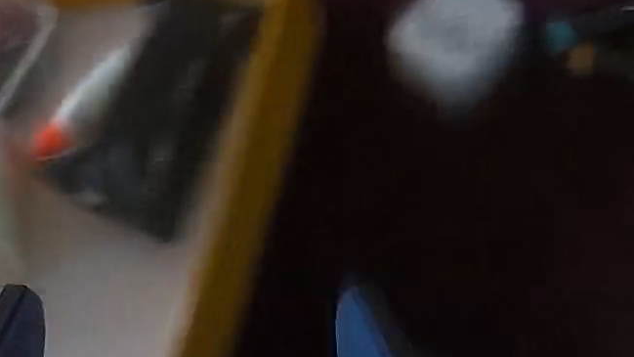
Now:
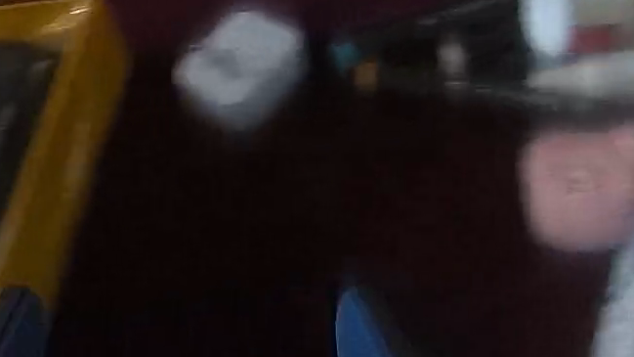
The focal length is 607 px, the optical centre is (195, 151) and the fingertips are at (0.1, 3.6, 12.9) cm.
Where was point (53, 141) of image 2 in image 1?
[262, 102]
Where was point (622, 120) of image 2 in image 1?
out of view
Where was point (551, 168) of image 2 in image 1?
out of view
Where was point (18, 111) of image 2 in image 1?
[209, 66]
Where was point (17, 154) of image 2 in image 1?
[210, 115]
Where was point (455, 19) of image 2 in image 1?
out of view
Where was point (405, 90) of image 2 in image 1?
[619, 78]
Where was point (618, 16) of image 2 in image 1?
out of view
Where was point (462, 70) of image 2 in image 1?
out of view
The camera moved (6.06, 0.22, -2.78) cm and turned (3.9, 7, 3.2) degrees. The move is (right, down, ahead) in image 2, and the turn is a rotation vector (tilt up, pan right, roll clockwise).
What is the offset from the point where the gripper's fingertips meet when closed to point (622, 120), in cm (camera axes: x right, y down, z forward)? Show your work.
Match in image 1: out of view, so can't triangulate
Depth by eye ~ 21.9 cm
Right of the camera ~ 18.9 cm
Down from the camera ~ -1.4 cm
From the fingertips = (right, down, depth) - fingertips = (18.9, -1.4, 21.9) - (0.1, 3.6, 12.9) = (18.8, -5.0, 9.0) cm
Between the fingers? no
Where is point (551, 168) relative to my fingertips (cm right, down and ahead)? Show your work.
Match in image 1: out of view, so can't triangulate
Depth by eye ~ 22.3 cm
Right of the camera ~ 15.0 cm
Down from the camera ~ 0.7 cm
From the fingertips = (right, down, depth) - fingertips = (15.0, 0.7, 22.3) - (0.1, 3.6, 12.9) = (14.9, -2.9, 9.4) cm
Between the fingers? no
